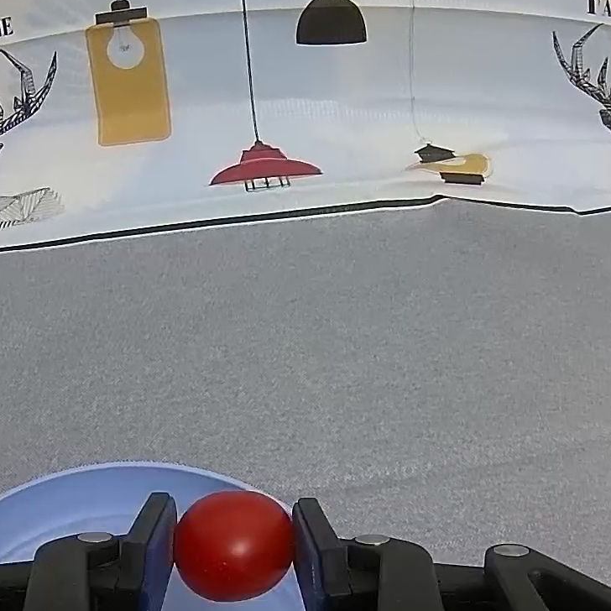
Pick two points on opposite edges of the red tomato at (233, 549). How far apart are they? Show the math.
Actual size ~ 2.6 cm
Edge pixels: (233, 490), (233, 602)
Size in pixels = 602 - 490 = 112 px
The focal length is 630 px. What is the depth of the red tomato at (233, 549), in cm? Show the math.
Distance from the camera = focal length * actual size / size in pixels = 630 * 2.6 / 112 = 14.6 cm
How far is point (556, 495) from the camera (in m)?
0.267
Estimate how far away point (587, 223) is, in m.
0.404
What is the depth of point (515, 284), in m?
0.364
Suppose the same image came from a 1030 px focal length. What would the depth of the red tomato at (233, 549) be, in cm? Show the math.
Distance from the camera = focal length * actual size / size in pixels = 1030 * 2.6 / 112 = 23.9 cm
